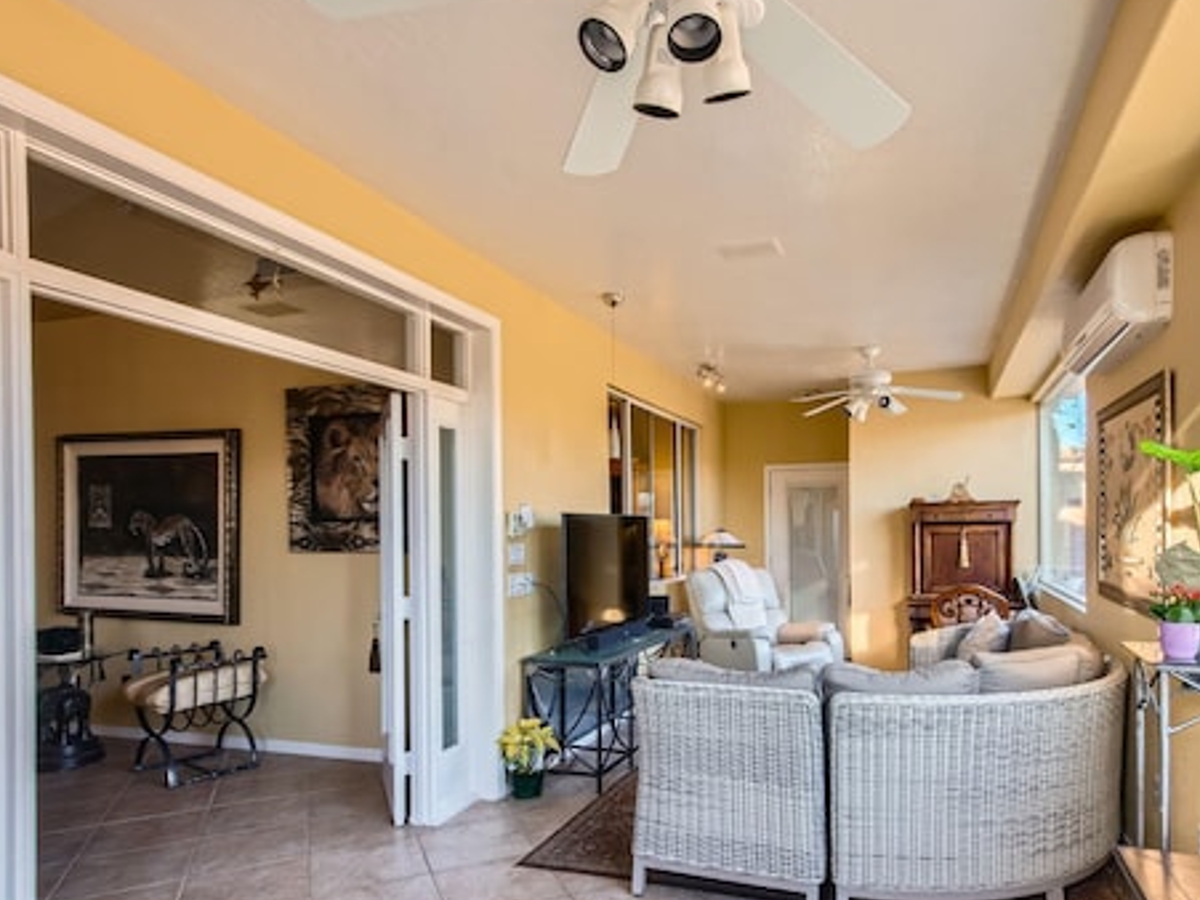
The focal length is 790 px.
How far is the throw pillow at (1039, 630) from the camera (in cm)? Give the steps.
Opposite edges: (1007, 640), (1073, 634)
Physical size ~ 31.8 cm
Size in pixels = sqrt((1073 - 1007)**2 + (640 - 634)**2) = 66 px
Distance = focal length * physical size / size in pixels = 790 * 31.8 / 66 = 380.6 cm
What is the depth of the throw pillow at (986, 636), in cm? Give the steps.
Opposite edges: (957, 645), (1006, 644)
Physical size ~ 24.4 cm
Size in pixels = sqrt((1006 - 957)**2 + (645 - 644)**2) = 49 px
Distance = focal length * physical size / size in pixels = 790 * 24.4 / 49 = 393.4 cm
